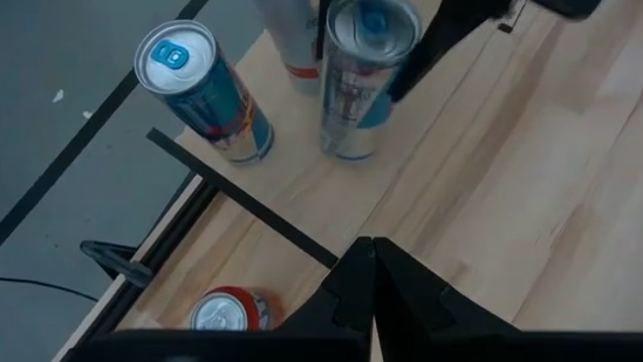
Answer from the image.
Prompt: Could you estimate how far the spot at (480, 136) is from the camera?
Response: 482 millimeters

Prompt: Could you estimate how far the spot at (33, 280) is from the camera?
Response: 1427 millimeters

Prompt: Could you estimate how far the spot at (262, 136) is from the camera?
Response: 329 millimeters

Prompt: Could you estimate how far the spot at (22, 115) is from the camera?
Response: 1637 millimeters

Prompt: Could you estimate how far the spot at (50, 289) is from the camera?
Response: 1408 millimeters

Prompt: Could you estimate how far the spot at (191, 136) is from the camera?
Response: 368 millimeters

